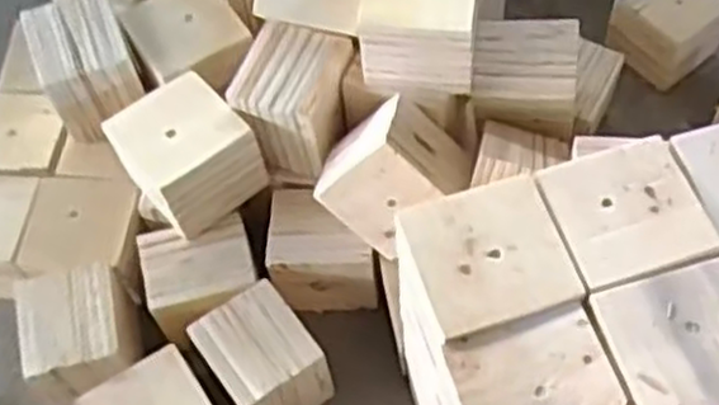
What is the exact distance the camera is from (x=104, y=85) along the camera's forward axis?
878 mm

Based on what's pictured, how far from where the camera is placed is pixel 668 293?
0.538 meters

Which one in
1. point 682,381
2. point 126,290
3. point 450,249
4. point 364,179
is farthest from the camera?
point 126,290

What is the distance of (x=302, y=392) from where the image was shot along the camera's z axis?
0.803 metres

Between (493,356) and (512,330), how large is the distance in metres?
0.020

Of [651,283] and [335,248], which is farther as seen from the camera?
[335,248]

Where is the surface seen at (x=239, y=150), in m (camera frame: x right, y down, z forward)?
(-0.102, -0.044, 0.822)

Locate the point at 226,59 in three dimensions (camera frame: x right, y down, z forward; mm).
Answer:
(-117, -127, 861)

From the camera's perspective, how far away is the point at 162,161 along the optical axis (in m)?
0.804

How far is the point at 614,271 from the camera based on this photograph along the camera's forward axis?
0.550 m

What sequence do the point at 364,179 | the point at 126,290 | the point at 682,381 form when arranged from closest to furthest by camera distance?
1. the point at 682,381
2. the point at 364,179
3. the point at 126,290

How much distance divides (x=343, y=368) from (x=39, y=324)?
0.259 metres

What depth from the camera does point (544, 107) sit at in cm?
82.1

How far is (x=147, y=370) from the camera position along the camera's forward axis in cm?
78.8

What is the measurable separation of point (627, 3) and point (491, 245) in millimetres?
523

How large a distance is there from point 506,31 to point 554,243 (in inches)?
12.51

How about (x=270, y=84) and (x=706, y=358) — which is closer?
(x=706, y=358)

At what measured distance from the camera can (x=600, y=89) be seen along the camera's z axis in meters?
0.905

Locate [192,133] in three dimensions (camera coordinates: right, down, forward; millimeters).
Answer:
(-138, -57, 809)

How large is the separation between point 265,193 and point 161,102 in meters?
0.119

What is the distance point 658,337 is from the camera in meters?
0.526

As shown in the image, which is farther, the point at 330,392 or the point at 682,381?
the point at 330,392

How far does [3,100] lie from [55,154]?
0.100 metres
